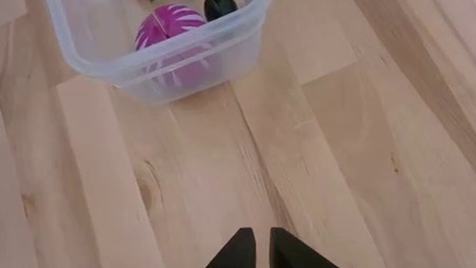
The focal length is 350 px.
You're looking through the wrist camera. How would you move to aim straight at the pink ball located at column 174, row 19, in m? Answer: left 0.051, up 0.077
Along the approach vector, what's the offset from the TCP to the pink ball located at column 174, row 19, in m? Answer: 0.153
